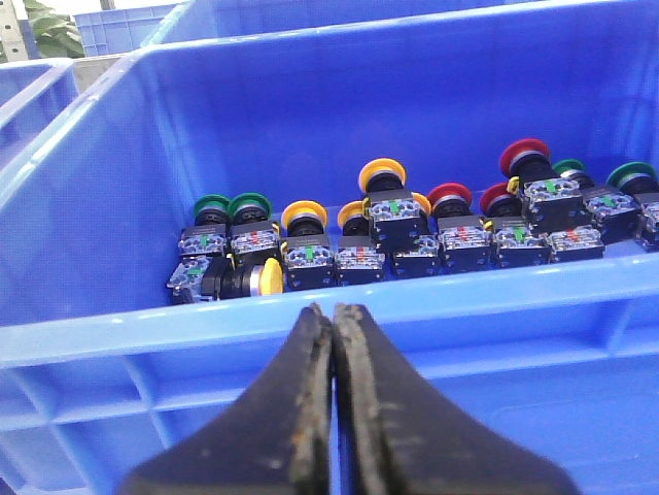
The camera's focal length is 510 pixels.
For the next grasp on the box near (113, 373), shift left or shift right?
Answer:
Left
